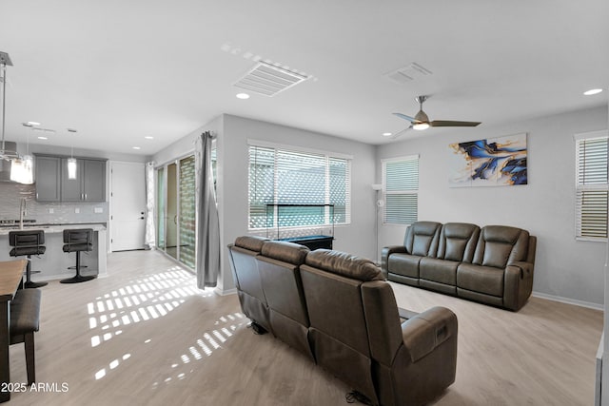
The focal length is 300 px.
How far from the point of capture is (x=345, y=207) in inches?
239

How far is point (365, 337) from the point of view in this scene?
1.76m

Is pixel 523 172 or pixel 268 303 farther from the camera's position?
pixel 523 172

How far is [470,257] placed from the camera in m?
4.54

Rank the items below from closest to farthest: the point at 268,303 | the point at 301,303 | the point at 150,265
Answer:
the point at 301,303 → the point at 268,303 → the point at 150,265

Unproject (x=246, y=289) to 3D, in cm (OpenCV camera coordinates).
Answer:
(-57, 86, 294)

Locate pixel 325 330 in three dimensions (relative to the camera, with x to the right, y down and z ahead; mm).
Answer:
(150, 892, 2068)

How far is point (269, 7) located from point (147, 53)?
1.27 metres

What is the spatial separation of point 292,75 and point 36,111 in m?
3.86

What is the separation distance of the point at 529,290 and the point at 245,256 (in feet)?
12.6

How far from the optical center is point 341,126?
506 centimetres

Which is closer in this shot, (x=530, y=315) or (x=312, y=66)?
(x=312, y=66)

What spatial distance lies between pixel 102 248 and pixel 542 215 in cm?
717

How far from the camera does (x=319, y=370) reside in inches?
95.3

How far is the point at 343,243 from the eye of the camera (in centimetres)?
596

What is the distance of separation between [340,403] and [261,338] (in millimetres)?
1174

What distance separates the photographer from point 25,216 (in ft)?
21.6

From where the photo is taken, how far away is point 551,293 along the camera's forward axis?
14.0ft

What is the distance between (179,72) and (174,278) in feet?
12.2

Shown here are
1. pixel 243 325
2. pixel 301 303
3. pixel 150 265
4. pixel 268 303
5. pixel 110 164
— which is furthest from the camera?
pixel 110 164

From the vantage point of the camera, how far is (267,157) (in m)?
4.81

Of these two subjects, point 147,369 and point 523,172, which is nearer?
point 147,369

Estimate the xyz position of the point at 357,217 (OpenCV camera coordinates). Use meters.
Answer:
(1.11, 0.30, 6.21)
